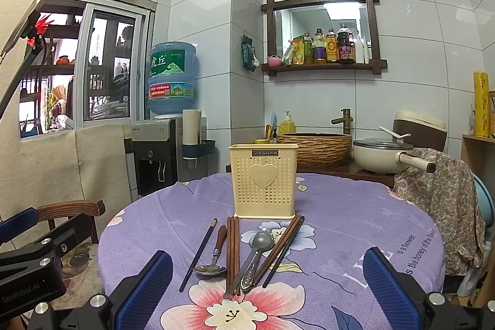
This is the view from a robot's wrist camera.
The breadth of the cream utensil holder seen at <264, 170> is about 13.0 cm.
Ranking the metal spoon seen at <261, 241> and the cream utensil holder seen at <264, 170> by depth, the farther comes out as the cream utensil holder.
